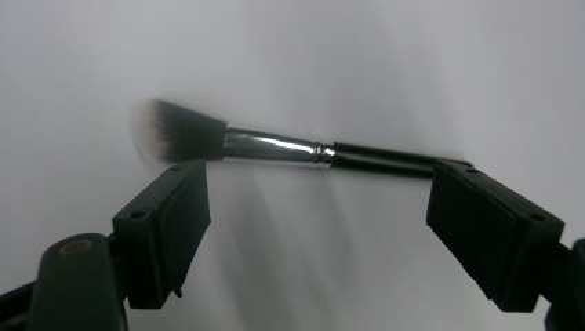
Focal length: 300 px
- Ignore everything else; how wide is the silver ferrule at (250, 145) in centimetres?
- 1.1 centimetres
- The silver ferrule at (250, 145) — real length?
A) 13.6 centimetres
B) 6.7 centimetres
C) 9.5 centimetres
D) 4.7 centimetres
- D
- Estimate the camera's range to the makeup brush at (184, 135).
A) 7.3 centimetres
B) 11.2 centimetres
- B
